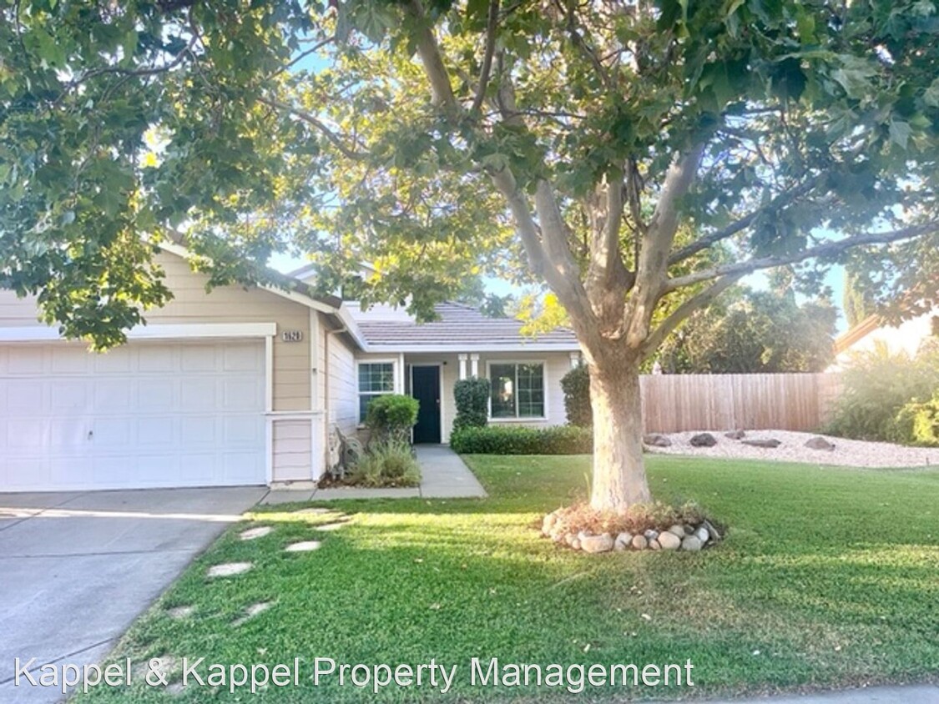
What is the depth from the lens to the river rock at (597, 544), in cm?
546.5
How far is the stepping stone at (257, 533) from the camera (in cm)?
635.2
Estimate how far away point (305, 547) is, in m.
5.762
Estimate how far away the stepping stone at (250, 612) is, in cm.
414.5
